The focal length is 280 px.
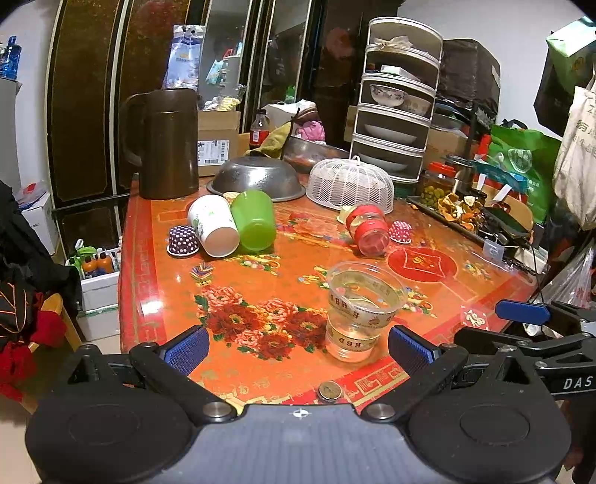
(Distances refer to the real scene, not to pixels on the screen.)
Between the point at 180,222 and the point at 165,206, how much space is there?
9.8 centimetres

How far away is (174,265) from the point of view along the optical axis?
1.161 ft

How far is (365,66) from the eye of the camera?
654mm

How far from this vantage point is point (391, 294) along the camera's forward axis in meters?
0.243

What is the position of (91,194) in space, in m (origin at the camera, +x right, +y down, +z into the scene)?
(-0.895, -0.301, 0.929)

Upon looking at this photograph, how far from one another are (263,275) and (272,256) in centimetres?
4.9

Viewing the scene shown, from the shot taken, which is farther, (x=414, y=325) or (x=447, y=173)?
(x=447, y=173)

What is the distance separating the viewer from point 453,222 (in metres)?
0.624

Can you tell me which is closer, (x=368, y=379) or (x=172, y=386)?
(x=172, y=386)

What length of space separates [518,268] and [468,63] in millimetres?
941

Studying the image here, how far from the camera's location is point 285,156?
32.83 inches

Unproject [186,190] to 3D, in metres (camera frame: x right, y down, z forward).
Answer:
(-0.258, -0.169, 0.595)

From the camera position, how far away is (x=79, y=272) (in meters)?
0.900

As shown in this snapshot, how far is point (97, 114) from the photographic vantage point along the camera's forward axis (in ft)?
2.549

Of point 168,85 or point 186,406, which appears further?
point 168,85

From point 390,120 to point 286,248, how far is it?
537mm

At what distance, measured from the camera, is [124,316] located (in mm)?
261

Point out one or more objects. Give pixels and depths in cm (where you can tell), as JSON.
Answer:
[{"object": "upturned steel colander", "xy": [257, 179], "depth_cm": 60.5}, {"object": "red cup", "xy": [367, 229], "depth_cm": 41.3}, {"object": "green cup", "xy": [254, 220], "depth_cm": 37.8}, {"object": "clear plastic cup", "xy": [360, 311]}, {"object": "coin", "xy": [329, 391], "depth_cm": 21.6}, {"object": "brown jug", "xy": [164, 143], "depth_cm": 51.3}]
